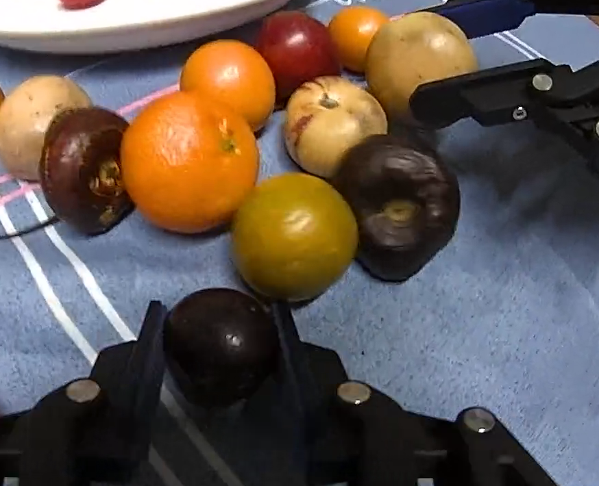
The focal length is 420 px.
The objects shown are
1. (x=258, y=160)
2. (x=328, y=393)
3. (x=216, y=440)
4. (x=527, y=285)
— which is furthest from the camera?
(x=527, y=285)

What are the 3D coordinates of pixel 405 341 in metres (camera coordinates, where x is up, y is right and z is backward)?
(-0.033, 0.037, -0.138)

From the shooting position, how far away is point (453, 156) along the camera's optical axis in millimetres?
185

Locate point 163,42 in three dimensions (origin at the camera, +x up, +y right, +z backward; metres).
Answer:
(0.091, -0.059, -0.168)

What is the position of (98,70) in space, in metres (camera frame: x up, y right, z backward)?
(0.083, -0.095, -0.174)

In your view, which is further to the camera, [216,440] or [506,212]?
[506,212]

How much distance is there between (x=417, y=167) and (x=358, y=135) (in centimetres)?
3.0

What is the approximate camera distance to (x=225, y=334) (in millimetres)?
104

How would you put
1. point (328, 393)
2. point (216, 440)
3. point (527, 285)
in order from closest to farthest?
point (328, 393), point (216, 440), point (527, 285)

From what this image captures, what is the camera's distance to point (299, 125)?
0.488 feet

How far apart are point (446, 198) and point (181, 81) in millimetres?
105

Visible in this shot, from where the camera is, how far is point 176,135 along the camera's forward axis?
0.374ft

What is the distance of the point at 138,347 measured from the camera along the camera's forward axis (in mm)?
93

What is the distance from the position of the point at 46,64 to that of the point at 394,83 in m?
0.167

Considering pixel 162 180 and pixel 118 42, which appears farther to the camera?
pixel 118 42

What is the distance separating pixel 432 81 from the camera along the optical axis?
5.47 inches

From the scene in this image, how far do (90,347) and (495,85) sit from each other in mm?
156

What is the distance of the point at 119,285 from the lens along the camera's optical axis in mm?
122

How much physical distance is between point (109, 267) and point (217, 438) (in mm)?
64

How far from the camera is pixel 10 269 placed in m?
0.112

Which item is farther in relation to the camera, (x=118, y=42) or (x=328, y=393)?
(x=118, y=42)

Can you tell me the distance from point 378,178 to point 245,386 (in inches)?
2.75

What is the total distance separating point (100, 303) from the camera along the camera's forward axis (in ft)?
0.384
